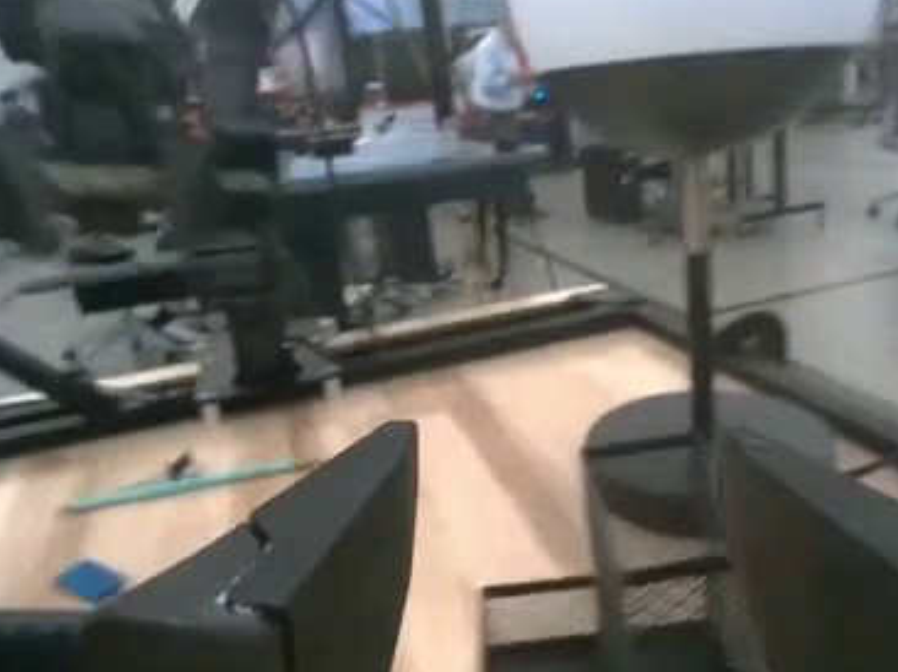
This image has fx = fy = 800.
Find the offset of the blue block from the fingertip point, expressed in the gripper frame. Round it. Reply in plain English.

About 25 cm left, 25 cm down and 28 cm forward.

